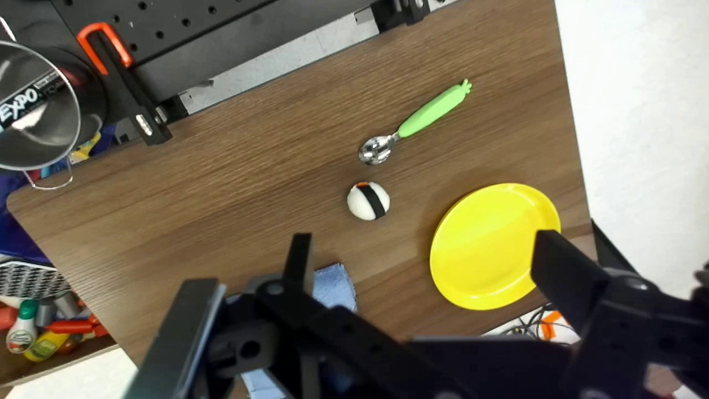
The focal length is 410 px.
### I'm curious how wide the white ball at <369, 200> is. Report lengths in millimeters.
49 mm

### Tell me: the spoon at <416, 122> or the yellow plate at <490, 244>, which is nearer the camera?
the spoon

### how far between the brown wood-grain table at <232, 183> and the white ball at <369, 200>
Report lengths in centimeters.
15.4 cm

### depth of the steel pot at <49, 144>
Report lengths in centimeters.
33.9 cm

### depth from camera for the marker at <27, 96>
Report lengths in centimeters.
31.8 cm

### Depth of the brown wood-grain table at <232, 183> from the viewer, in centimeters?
45.1 cm

